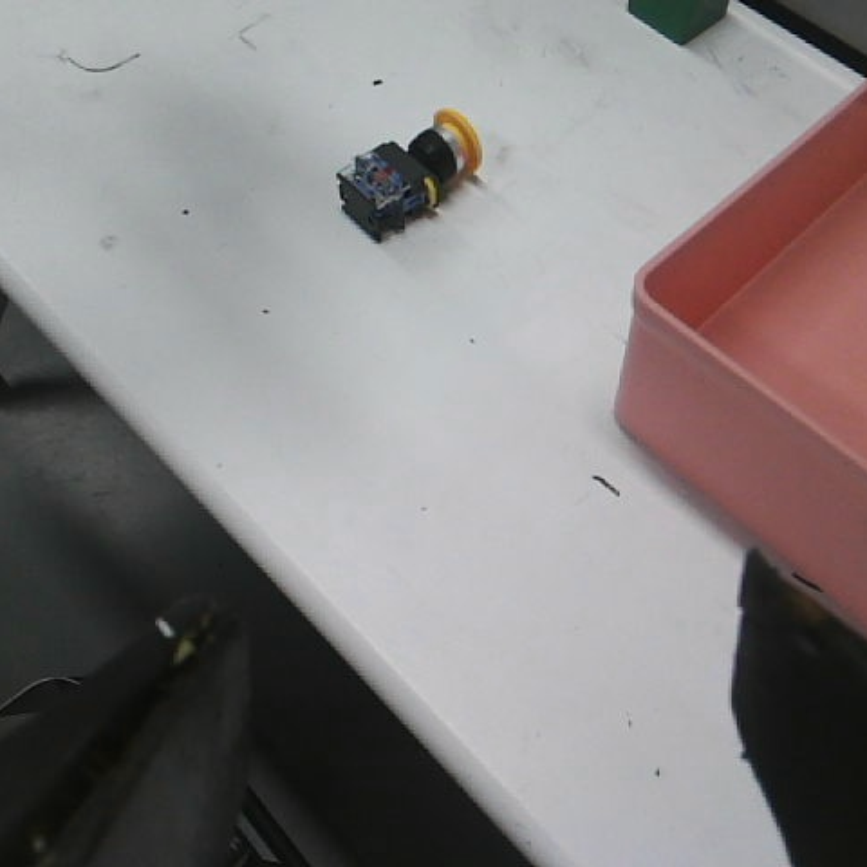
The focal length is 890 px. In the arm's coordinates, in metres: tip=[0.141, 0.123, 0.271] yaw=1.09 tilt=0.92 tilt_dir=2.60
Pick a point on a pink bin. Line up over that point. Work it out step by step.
Pink bin: at (840, 351)
Spot straight below the gripper: (438, 865)
Offset right in the image ≈ 0.204 m
Offset up in the image ≈ 0.233 m
Image right, in the arm's axes = (cos(yaw), sin(yaw)) = (cos(1.09), sin(1.09)) = (0.462, 0.887)
Image up, in the arm's axes = (-sin(yaw), cos(yaw)) = (-0.887, 0.462)
Move = offset right * image right + offset up * image up = 0.204 * (0.462, 0.887) + 0.233 * (-0.887, 0.462) = (-0.112, 0.289) m
Goal = tip + move = (0.141, 0.123) + (-0.112, 0.289) = (0.029, 0.412) m
Distance to move = sqrt((-0.112)^2 + 0.289^2) = 0.310 m
Lined up before moving (within 0.02 m)? 0.310 >= 0.02, so no
